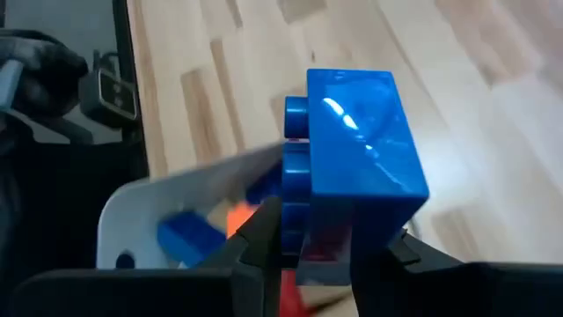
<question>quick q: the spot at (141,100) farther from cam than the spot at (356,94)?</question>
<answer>yep</answer>
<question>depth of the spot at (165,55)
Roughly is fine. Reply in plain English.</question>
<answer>Estimated at 335 millimetres.</answer>
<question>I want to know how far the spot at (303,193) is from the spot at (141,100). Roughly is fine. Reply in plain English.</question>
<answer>That's roughly 326 millimetres.</answer>
